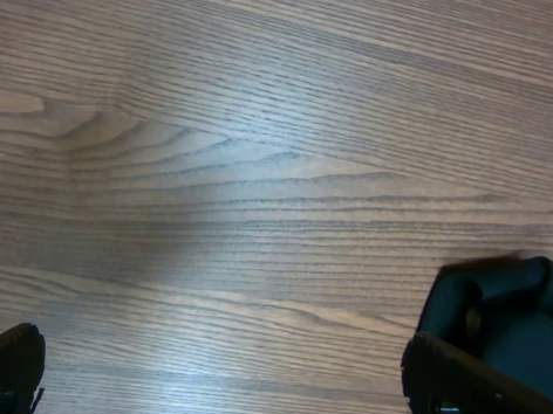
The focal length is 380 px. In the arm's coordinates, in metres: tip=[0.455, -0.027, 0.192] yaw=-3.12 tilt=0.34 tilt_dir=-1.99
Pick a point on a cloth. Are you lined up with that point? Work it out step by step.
Cloth: at (514, 311)
Where the gripper would land: (186, 218)
Gap right in the image ~ 0.257 m
Gap up in the image ~ -0.073 m
Image right, in the arm's axes = (cos(yaw), sin(yaw)) = (cos(-3.12), sin(-3.12)) = (-1.000, -0.022)
Image up, in the arm's axes = (-sin(yaw), cos(yaw)) = (0.022, -1.000)
Move = gap right * image right + gap up * image up = 0.257 * (-1.000, -0.022) + (-0.073) * (0.022, -1.000) = (-0.259, 0.067) m
Target = tip + move = (0.455, -0.027) + (-0.259, 0.067) = (0.196, 0.040) m
Length of the move = sqrt((-0.259)**2 + 0.067**2) = 0.268 m
Lined up (within 0.02 m)? 0.268 >= 0.02, so no
